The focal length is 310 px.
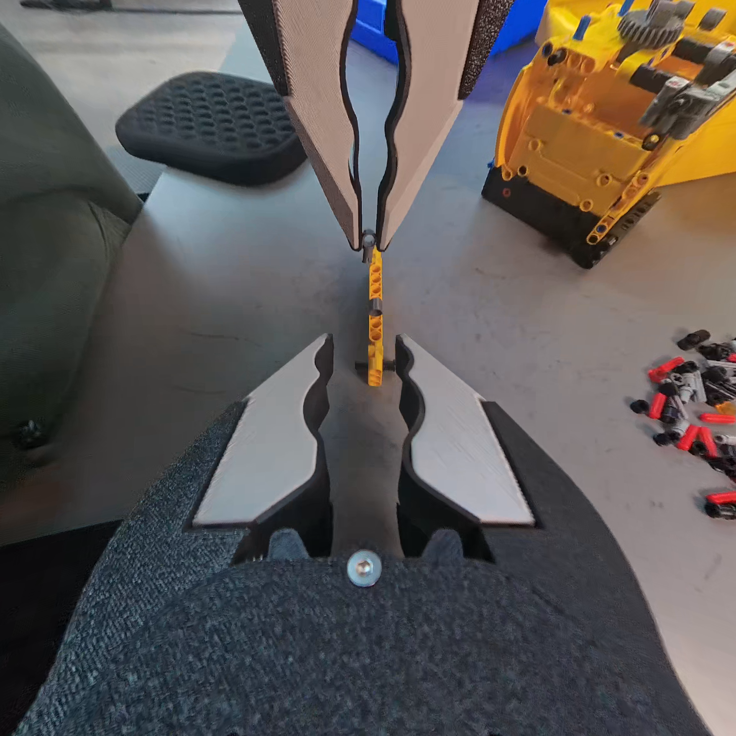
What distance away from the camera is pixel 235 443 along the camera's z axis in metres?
0.079

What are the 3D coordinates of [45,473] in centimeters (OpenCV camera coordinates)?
(-16.6, 5.4, 15.9)

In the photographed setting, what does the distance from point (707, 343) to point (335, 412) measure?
0.236 m

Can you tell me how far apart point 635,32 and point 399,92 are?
14.5 centimetres

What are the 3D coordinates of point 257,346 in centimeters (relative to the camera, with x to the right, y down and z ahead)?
(-6.9, -1.3, 19.3)

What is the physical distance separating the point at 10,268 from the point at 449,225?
25.9 centimetres

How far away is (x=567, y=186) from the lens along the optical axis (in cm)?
19.7

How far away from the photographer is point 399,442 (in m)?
0.167

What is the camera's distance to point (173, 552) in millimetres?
57

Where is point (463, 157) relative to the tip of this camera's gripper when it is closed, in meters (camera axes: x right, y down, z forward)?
(0.086, -0.176, 0.126)

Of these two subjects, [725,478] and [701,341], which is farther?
[701,341]

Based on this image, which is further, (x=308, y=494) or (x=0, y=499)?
(x=0, y=499)

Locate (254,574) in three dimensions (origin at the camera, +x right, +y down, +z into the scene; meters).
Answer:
(-0.019, 0.034, 0.051)

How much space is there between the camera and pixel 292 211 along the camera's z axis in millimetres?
249

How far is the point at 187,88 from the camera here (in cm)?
29.7

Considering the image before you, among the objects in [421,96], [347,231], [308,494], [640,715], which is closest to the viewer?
[640,715]

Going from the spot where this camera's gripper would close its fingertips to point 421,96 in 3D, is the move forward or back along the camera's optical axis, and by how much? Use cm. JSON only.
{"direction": "back", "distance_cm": 4.4}

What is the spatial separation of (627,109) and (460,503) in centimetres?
24.2

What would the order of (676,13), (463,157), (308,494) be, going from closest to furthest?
(308,494), (676,13), (463,157)

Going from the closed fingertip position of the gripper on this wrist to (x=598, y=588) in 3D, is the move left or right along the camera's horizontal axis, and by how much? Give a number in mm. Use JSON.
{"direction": "right", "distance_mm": 39}

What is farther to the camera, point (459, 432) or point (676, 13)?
point (676, 13)

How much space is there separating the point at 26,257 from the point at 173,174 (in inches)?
6.35

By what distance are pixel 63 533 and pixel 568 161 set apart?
0.333 meters

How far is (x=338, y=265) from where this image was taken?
0.732 ft

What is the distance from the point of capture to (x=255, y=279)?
0.217 metres

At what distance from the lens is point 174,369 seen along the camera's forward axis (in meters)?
0.186

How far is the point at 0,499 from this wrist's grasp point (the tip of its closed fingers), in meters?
0.199
